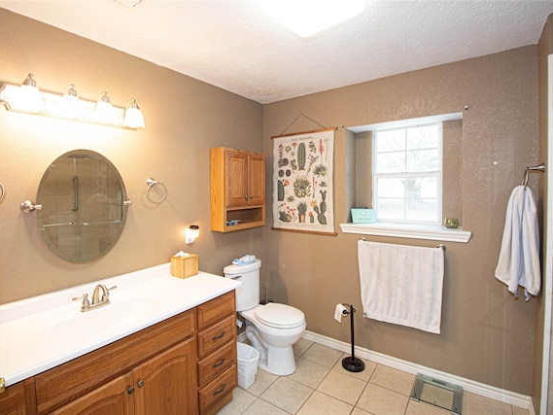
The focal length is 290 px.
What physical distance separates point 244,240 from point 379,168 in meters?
1.49

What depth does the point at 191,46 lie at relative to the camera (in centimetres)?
191

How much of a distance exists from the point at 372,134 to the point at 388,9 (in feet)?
4.35

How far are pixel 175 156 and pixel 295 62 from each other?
1158 mm

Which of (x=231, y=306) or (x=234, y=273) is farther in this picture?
(x=234, y=273)

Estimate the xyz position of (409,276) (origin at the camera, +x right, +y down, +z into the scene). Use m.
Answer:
(1.07, 0.56, 2.40)

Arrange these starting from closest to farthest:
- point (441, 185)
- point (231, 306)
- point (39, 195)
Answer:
point (39, 195) < point (231, 306) < point (441, 185)

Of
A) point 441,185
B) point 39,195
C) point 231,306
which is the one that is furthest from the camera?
point 441,185

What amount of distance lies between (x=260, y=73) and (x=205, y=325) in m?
1.93

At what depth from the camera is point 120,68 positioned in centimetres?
193

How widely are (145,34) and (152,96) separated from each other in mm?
448

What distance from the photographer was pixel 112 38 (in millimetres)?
1792

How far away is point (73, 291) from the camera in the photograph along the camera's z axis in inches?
66.3

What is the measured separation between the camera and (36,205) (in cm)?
156

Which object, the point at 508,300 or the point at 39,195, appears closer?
the point at 39,195

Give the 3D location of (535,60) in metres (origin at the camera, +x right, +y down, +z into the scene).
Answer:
(1.69, -0.96, 1.97)

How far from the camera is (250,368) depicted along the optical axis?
89.9 inches

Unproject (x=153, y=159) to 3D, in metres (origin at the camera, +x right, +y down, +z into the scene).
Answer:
(-0.90, -0.35, 2.12)

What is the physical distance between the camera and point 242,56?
2.07 metres

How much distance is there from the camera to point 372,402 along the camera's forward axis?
6.97 ft

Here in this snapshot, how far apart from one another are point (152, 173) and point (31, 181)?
71cm

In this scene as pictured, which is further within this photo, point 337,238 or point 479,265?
point 337,238

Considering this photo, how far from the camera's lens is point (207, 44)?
1888 mm
